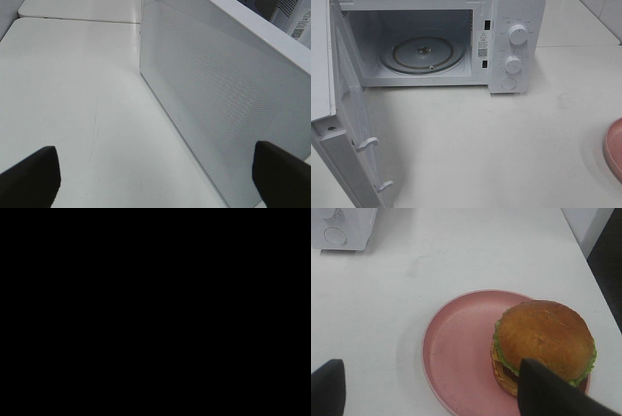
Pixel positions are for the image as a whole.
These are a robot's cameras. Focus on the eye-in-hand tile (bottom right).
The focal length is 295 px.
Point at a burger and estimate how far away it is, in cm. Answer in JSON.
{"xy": [545, 337], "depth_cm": 28.7}
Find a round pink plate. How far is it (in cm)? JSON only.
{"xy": [455, 355], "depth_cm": 38.7}
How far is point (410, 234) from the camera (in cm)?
57.4
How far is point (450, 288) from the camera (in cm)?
47.9
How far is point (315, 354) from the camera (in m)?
0.398
